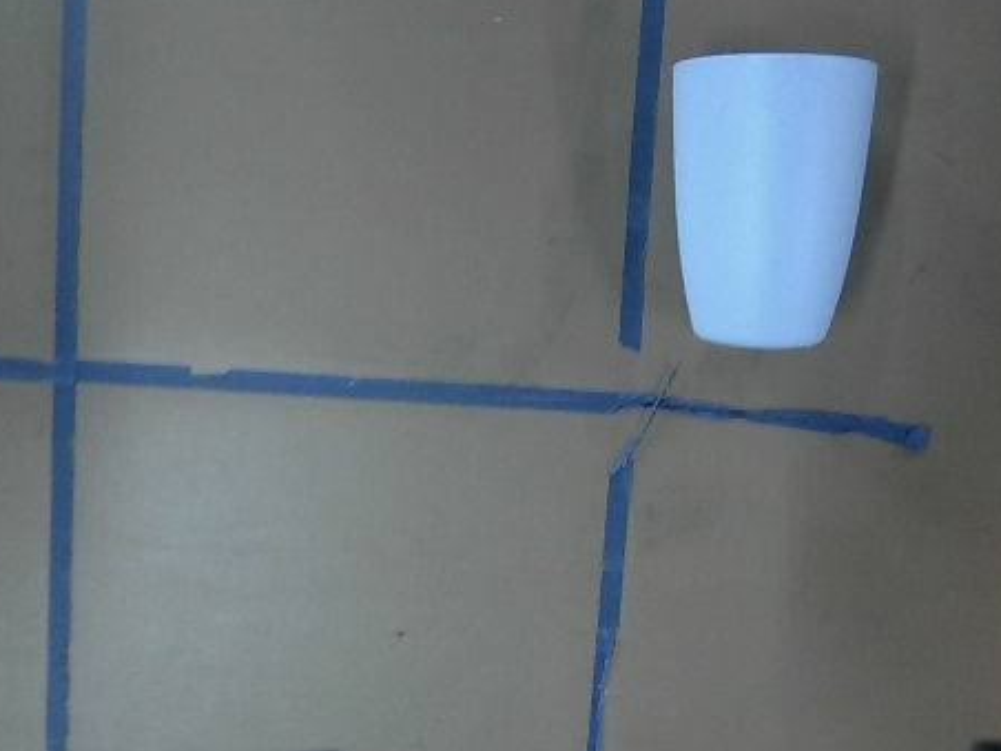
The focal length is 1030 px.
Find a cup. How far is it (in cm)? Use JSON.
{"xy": [769, 125], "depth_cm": 37.2}
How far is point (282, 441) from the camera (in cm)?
44.9
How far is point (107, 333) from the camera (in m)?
0.443
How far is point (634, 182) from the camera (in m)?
0.442
